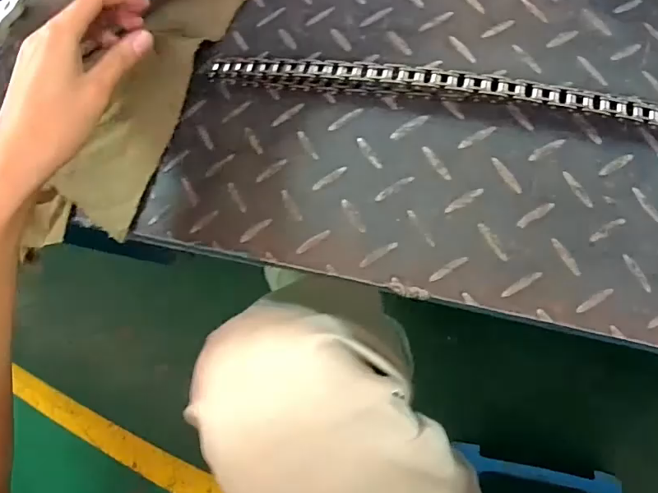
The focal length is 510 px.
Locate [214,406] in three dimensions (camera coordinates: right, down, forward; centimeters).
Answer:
(-6.7, 8.9, 27.4)

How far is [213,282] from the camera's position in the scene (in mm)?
1043

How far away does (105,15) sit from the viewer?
32.4 cm

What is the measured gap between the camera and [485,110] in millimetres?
273

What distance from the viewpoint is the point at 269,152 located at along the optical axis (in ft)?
1.04

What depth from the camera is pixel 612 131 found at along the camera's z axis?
0.24 m

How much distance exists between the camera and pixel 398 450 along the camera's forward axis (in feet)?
0.94

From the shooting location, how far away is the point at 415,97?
0.28 m

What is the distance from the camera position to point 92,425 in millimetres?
1248

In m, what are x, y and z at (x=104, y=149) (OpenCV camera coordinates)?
(-0.181, -0.080, 0.374)

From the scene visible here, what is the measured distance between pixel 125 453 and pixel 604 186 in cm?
131.2

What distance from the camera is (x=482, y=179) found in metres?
0.27

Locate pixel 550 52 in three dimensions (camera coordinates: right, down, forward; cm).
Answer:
(12.7, -11.9, 26.6)
